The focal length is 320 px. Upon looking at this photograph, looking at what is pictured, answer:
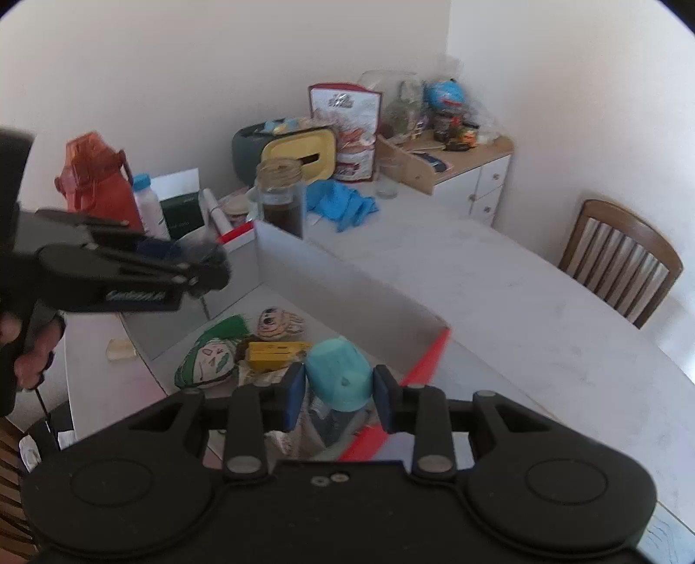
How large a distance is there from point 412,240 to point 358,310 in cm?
25.9

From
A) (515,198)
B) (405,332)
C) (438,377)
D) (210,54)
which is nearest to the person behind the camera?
(405,332)

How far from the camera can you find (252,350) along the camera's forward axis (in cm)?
32.6

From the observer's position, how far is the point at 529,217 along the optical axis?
3.559ft

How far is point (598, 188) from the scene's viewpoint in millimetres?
813

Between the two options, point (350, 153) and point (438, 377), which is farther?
point (350, 153)

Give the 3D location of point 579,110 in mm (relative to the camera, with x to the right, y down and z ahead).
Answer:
(791, -619, 723)

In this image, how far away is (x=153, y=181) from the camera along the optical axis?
0.499m

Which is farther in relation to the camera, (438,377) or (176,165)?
(176,165)

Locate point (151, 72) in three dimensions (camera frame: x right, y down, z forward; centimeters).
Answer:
(-37.0, -43.7, 43.3)

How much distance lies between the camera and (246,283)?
17.24 inches

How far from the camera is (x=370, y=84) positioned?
70.7 centimetres

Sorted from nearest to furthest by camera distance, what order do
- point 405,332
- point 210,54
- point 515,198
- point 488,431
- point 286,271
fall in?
point 488,431 → point 405,332 → point 286,271 → point 210,54 → point 515,198

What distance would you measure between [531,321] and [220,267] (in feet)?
1.407

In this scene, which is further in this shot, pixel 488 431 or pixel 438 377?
pixel 438 377

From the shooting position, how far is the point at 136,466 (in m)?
0.048

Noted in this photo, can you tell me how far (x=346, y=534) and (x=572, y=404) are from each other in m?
0.423

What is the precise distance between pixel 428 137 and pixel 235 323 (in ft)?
2.958

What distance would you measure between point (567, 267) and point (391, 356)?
0.986 m

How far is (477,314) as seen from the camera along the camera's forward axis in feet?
1.424

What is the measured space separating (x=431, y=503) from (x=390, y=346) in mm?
305

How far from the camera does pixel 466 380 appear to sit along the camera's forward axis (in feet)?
1.176

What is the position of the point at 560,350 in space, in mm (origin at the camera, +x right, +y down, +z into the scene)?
(316, 79, 384)
